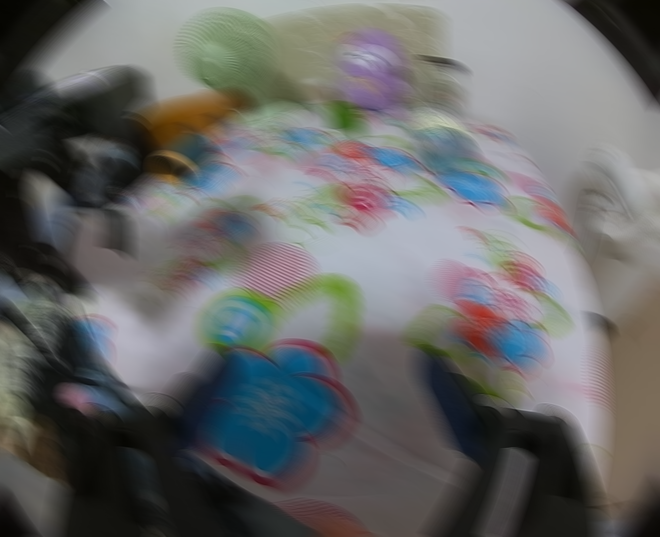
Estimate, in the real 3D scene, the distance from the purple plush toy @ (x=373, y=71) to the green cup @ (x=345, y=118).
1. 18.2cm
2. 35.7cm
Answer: 1
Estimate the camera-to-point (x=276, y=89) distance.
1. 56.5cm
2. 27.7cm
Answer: 1
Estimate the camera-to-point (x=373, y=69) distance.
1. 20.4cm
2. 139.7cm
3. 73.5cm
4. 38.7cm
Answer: 4
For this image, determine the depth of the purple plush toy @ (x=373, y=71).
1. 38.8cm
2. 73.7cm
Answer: 1
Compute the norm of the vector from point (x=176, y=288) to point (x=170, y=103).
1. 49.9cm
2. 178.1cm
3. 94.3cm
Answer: 3
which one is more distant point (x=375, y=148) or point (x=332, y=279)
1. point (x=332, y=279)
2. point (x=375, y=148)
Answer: 2
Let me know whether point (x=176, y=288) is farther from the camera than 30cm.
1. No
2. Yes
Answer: 1
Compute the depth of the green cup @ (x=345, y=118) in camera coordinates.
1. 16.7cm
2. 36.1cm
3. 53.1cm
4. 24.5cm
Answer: 2
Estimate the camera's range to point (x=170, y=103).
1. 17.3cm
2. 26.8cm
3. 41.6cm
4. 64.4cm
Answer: 4
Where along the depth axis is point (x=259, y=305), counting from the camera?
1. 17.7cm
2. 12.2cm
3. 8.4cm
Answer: 1
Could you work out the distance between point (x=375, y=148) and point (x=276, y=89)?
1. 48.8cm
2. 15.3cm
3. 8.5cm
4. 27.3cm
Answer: 1
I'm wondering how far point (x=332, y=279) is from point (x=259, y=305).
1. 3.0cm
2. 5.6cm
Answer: 2
